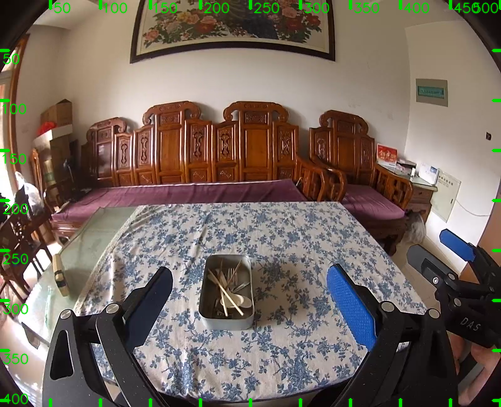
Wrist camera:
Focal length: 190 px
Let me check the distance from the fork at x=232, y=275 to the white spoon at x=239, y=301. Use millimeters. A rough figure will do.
92 millimeters.
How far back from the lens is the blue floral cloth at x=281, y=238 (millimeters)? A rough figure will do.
691 millimeters.
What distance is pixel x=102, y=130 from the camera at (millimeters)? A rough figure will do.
1282 millimeters.
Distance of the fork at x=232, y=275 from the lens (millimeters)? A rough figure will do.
500 millimeters.
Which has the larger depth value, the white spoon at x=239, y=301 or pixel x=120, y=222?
Pixel x=120, y=222.
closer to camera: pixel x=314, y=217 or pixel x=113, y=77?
Pixel x=314, y=217.
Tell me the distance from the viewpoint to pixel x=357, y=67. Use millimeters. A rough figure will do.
1204 millimeters.
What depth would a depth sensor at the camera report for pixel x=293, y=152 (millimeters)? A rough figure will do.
1490 millimeters.
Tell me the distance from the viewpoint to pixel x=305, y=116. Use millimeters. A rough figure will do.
1441 millimeters.
